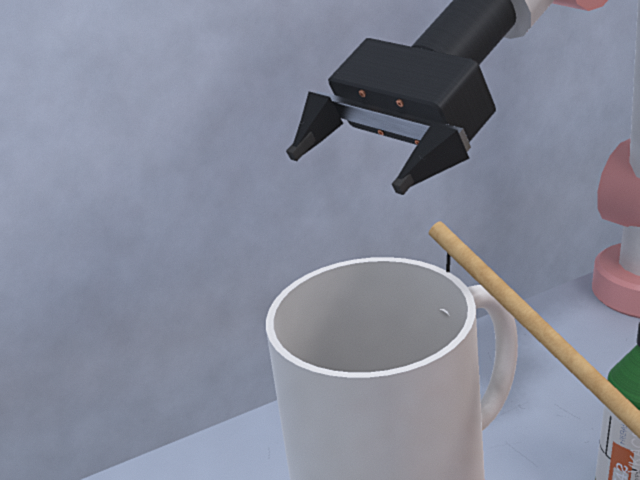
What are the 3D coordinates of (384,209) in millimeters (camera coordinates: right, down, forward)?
(68, -32, 1309)

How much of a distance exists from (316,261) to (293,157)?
44.1 centimetres

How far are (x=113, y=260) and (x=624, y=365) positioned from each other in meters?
0.47

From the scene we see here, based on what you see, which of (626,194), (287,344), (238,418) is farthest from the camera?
(626,194)

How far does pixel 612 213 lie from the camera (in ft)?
3.89

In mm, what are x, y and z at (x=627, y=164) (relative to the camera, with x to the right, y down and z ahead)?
(289, -71, 1170)

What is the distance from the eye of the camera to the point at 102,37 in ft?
3.38

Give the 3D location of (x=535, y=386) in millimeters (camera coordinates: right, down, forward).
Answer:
(187, 127, 1081)

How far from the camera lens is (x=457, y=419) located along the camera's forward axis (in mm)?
489

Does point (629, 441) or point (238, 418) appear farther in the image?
point (238, 418)

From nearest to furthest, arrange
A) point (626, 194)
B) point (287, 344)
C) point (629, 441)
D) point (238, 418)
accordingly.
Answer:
point (287, 344)
point (629, 441)
point (238, 418)
point (626, 194)

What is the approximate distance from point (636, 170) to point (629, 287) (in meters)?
0.11

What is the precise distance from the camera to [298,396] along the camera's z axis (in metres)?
0.48

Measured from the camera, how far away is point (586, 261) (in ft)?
5.14

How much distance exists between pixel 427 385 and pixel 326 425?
4.3cm

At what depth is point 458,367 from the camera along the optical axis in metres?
0.48

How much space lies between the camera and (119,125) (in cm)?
107.2

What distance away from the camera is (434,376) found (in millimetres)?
470

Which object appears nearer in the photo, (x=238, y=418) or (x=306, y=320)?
(x=306, y=320)

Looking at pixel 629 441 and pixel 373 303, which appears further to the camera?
pixel 629 441

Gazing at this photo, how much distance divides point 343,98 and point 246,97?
310 mm

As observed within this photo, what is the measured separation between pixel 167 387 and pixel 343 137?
0.986 ft

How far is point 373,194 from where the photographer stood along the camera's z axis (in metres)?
1.29
